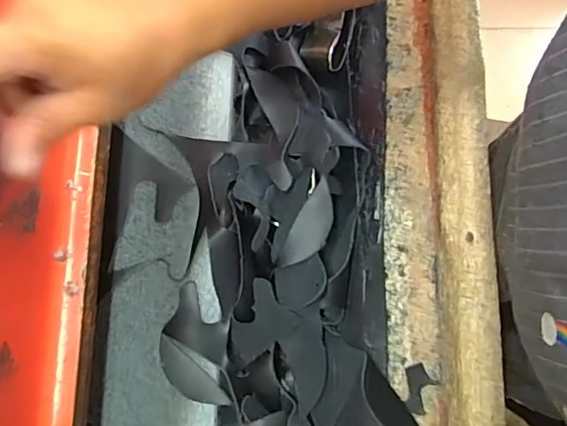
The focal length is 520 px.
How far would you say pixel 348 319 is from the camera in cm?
46.1

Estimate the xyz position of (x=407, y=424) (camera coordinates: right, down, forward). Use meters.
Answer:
(0.104, 0.176, 0.434)

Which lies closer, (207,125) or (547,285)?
(547,285)

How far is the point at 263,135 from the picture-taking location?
479mm

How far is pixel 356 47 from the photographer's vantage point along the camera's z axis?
19.92 inches

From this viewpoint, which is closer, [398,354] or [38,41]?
[38,41]

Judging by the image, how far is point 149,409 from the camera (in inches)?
17.32

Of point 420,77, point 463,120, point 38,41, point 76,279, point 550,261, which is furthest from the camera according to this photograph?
point 420,77

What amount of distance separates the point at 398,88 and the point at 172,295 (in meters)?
0.284

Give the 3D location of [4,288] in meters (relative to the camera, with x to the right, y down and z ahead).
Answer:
(-0.187, 0.051, 0.348)

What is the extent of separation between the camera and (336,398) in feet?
1.467

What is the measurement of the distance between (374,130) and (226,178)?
142 millimetres

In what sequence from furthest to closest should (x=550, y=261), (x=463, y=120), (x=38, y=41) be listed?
(x=463, y=120) → (x=550, y=261) → (x=38, y=41)

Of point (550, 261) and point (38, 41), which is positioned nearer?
point (38, 41)

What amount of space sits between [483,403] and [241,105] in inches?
13.05

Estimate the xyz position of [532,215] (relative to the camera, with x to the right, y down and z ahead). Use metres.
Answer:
(0.137, 0.001, 0.288)

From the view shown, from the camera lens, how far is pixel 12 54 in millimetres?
229

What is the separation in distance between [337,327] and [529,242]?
0.213m

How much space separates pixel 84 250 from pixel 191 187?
0.368ft

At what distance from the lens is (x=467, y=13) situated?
18.33 inches

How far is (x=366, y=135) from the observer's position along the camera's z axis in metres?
0.486

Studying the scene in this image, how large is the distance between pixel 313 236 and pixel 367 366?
0.396 ft

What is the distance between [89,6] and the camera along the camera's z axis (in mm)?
244
